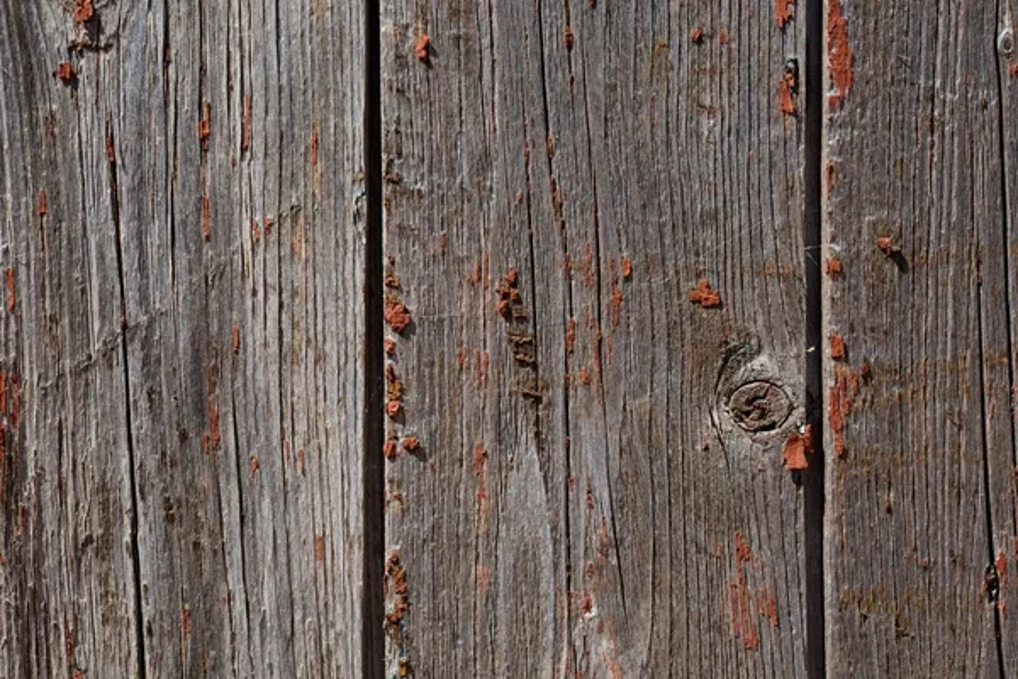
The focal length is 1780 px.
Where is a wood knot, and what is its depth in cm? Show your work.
Position in the image: (759, 406)
Edges: (728, 406), (791, 406)
Span in the image = 791 - 728 = 63 px
Actual span ≈ 2.1 cm
Depth = focal length × actual span / span in the image = 1780 × 2.1 / 63 = 59.3 cm
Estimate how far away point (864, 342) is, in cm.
58.9
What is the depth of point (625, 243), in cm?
59.9
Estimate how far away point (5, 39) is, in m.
0.627
